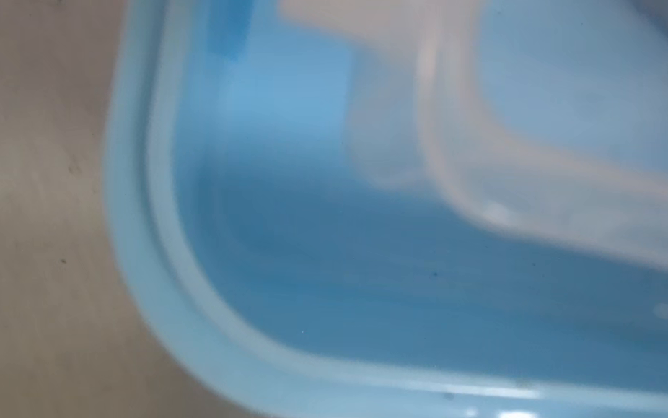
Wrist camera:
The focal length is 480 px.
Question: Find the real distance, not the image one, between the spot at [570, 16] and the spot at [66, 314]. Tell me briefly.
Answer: It's about 5.1 inches.

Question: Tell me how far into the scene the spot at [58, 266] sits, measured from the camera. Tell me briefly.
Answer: The depth is 4.2 inches.

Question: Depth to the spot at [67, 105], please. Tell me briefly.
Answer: The camera is 4.2 inches from the spot at [67, 105].

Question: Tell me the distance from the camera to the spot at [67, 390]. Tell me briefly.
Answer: 4.2 inches from the camera.

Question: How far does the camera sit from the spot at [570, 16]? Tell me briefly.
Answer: It's roughly 4.4 inches from the lens.

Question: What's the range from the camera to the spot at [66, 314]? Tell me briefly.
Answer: About 4.2 inches from the camera.

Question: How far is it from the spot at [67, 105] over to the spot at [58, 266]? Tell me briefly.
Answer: About 1.3 inches.

